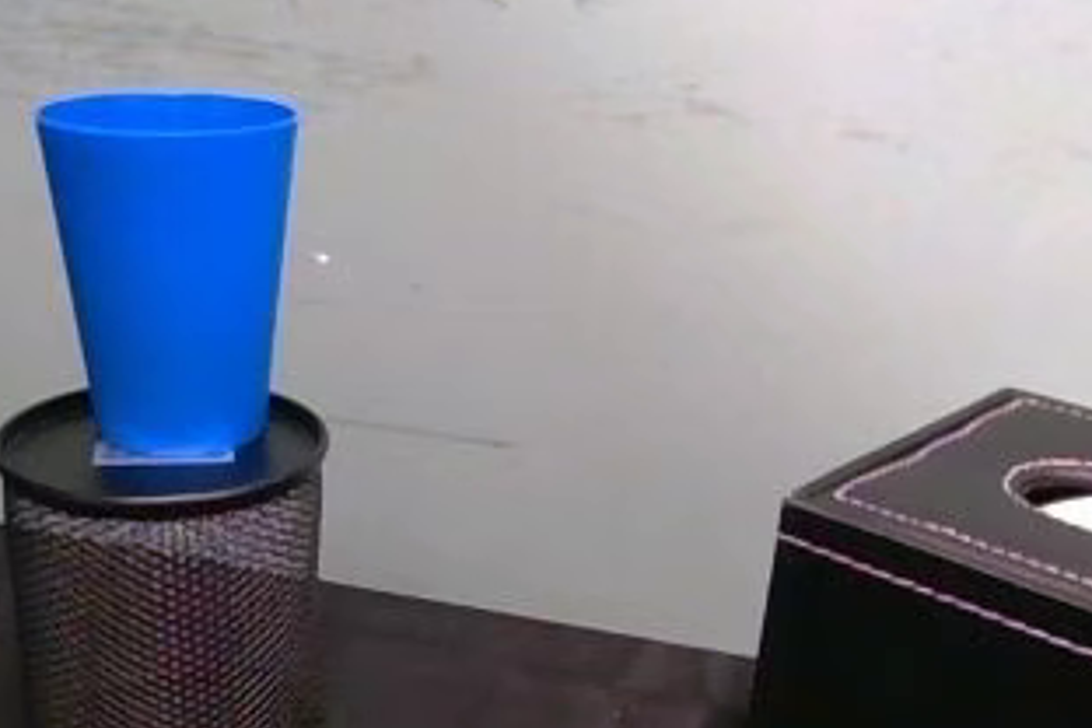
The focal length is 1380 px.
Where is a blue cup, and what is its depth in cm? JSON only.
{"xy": [169, 183], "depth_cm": 30.9}
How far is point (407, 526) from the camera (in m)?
0.77
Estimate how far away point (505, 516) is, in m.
0.75
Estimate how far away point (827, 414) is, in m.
0.67
